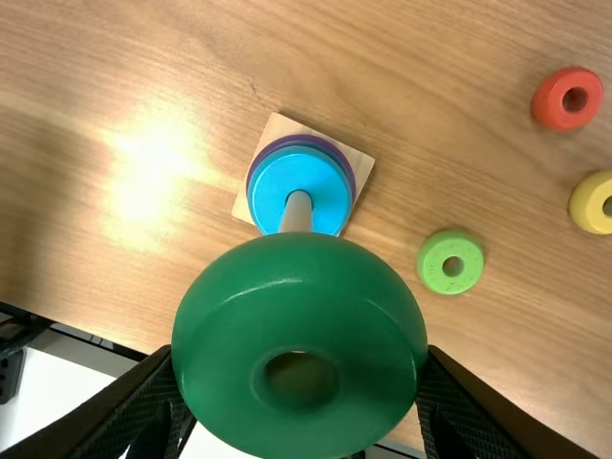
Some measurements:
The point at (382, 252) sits 12.3 inches from the camera.
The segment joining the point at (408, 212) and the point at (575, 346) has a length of 8.0 inches.
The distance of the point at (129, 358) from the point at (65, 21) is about 12.0 inches.
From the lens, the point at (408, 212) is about 11.9 inches away.
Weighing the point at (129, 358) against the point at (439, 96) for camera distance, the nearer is the point at (439, 96).
